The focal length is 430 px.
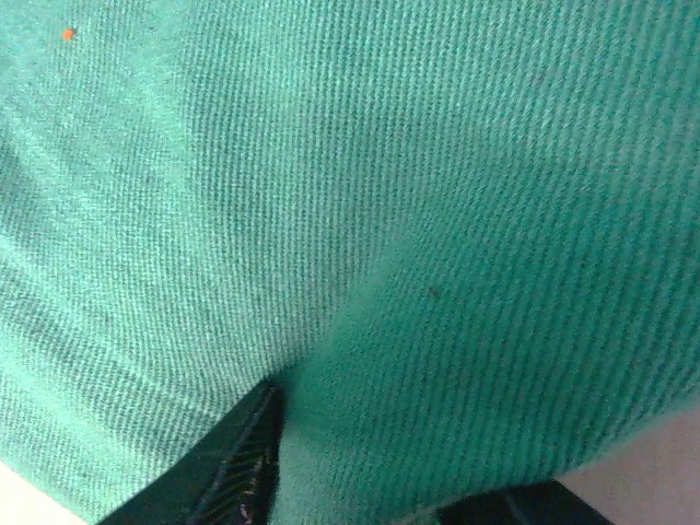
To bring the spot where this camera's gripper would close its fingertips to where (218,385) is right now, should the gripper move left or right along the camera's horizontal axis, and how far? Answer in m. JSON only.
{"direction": "left", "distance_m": 0.033}

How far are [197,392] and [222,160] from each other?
56 mm

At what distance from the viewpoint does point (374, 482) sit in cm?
7.1

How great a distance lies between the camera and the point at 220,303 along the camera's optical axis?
99 mm

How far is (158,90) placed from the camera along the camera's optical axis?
107 millimetres

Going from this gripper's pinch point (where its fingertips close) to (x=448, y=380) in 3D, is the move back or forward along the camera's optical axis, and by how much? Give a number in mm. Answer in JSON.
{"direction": "back", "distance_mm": 26}

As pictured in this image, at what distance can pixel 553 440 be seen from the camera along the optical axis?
2.40 inches

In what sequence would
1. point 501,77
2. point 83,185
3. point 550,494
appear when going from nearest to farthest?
point 550,494 → point 501,77 → point 83,185

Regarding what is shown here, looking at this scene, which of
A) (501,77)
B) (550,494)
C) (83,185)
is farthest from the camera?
(83,185)

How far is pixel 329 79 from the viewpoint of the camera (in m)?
0.090

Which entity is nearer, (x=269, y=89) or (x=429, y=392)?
(x=429, y=392)

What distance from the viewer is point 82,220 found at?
11.4 cm

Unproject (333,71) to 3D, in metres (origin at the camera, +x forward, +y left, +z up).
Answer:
(0.090, 0.004, 0.040)

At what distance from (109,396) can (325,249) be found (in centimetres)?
7.1

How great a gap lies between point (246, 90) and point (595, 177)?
0.075 meters

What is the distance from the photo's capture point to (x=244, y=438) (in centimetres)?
7.1

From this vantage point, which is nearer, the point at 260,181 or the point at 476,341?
the point at 476,341

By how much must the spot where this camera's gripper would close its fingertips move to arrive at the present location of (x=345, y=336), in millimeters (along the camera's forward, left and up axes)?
(-9, 3, 17)

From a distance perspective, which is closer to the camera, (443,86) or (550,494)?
(550,494)

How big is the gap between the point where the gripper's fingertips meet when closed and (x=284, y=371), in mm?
18

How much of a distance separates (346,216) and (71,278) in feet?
0.258

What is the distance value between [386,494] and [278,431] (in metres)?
0.030

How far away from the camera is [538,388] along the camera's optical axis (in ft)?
0.207

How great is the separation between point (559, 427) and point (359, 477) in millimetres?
34

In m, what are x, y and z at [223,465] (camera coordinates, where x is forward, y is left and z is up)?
(0.063, 0.019, -0.031)

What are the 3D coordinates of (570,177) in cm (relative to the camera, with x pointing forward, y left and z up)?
(7.1, -3.7, 1.4)

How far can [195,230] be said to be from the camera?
10.0cm
